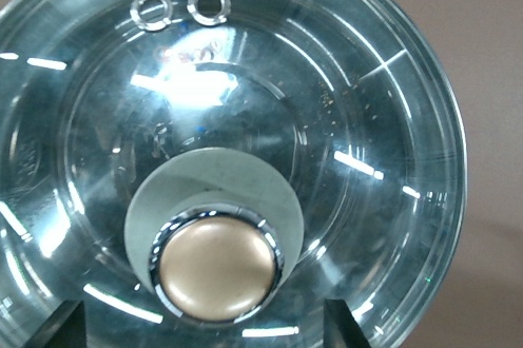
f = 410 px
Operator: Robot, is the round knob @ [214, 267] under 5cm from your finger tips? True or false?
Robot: True.
